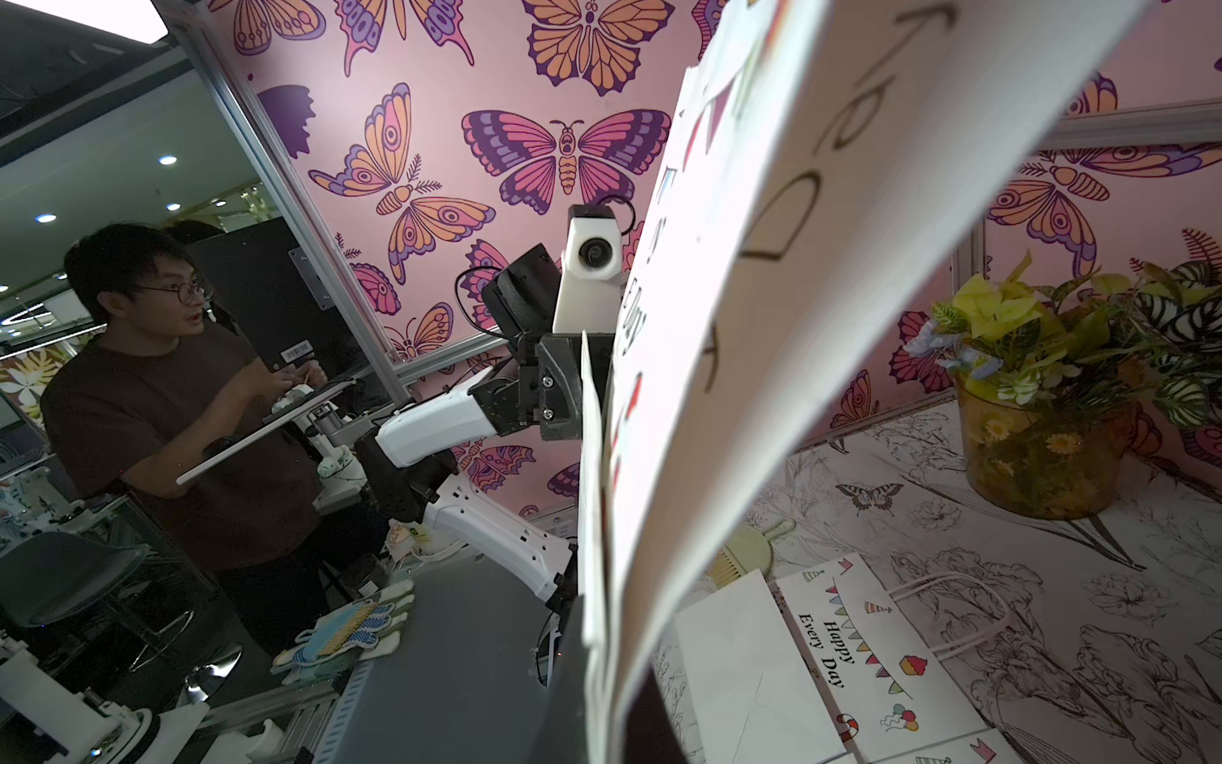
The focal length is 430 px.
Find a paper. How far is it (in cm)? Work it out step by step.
Pixel: (761, 712)
Edges: (695, 712), (802, 660)
Apparent span = √((802 − 695)² + (712 − 660)²) = 119 px
Physical span ≈ 13.8 cm
Depth = focal length × physical span ÷ apparent span = 430 × 13.8 ÷ 119 = 49.9 cm
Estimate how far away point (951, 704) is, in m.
0.432
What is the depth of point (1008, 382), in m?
0.524
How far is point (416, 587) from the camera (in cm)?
87.9
